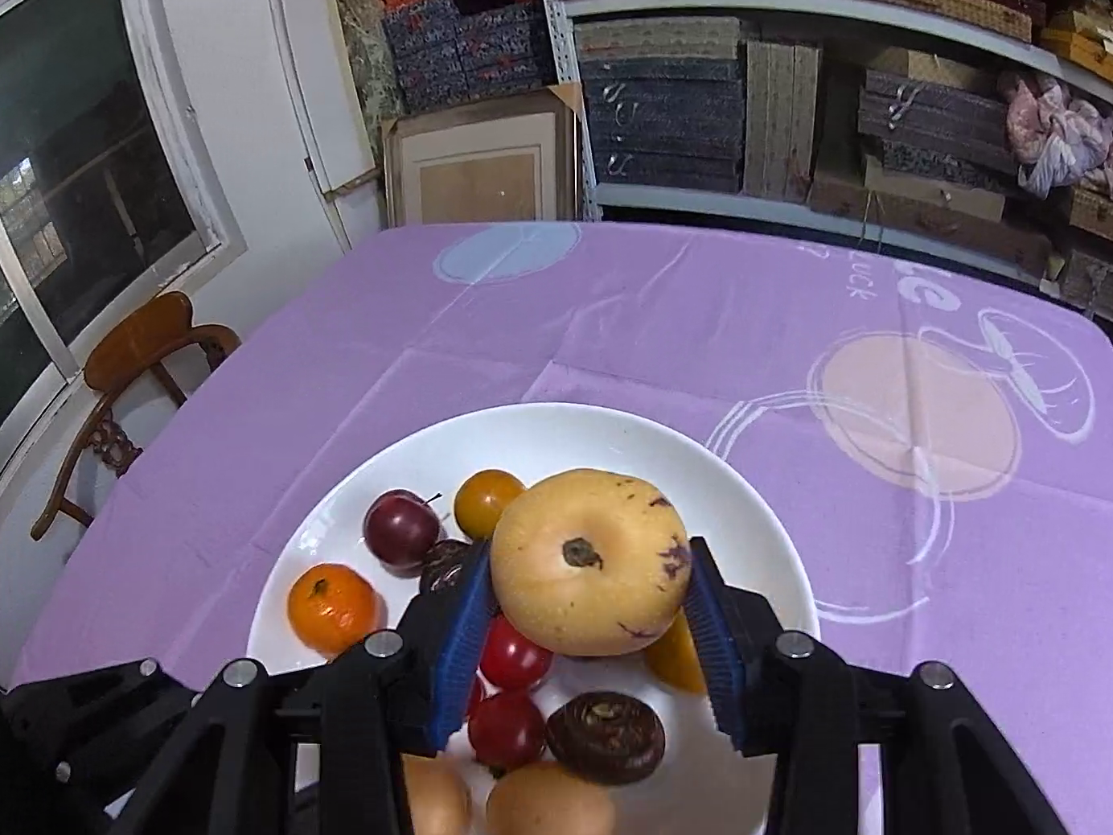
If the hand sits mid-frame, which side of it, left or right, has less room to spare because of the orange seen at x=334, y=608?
left
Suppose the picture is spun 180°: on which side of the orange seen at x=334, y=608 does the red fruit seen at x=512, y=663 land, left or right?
left
